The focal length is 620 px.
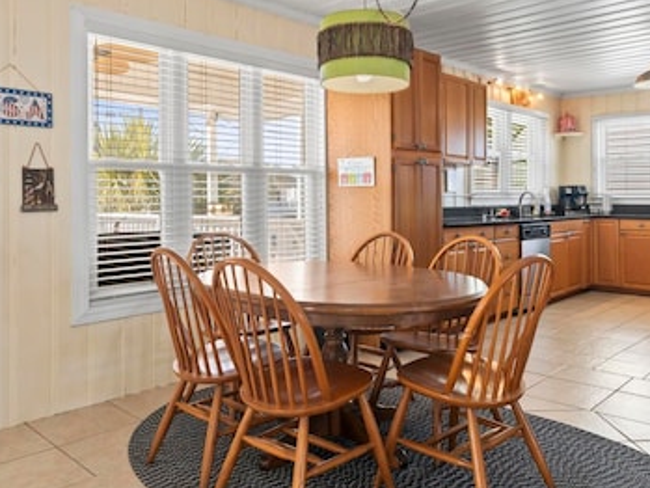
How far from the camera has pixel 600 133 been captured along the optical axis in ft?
24.3

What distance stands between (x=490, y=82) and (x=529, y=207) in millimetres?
1622

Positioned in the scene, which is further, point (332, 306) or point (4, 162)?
point (4, 162)

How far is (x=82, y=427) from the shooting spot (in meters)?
3.14

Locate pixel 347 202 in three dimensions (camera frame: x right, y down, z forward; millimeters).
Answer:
(173, -313, 4549)

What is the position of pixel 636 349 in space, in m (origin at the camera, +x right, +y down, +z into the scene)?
(2.29, 0.77, 4.41)

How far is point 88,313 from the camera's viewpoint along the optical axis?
3427mm

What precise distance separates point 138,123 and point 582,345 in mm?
3467

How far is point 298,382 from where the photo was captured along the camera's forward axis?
2.26 m

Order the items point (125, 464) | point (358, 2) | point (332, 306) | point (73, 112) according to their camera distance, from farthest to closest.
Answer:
point (358, 2), point (73, 112), point (125, 464), point (332, 306)

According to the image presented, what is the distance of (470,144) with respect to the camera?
527 cm

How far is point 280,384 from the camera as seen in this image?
231 cm

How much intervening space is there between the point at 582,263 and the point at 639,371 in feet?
10.3

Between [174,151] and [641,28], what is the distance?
12.0ft

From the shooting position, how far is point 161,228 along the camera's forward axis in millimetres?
3755

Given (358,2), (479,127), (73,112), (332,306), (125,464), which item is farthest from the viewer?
(479,127)

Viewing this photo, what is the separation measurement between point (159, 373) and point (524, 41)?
3.89 m

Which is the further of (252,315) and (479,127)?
(479,127)

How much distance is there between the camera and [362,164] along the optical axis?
4435 millimetres

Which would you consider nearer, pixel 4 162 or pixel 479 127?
pixel 4 162

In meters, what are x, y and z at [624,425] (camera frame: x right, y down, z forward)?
(1.48, 0.89, 2.96)

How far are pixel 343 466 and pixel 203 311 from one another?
890 millimetres

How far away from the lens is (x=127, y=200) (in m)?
3.62
